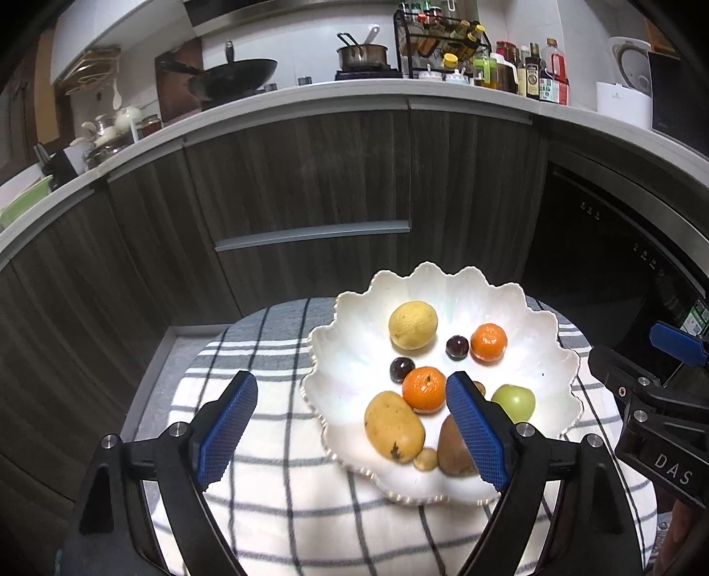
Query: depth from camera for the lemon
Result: 290 mm
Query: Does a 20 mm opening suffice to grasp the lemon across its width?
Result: No
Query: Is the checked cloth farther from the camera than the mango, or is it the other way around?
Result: The checked cloth
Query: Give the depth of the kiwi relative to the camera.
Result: 187 mm
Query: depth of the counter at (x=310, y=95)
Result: 483 mm
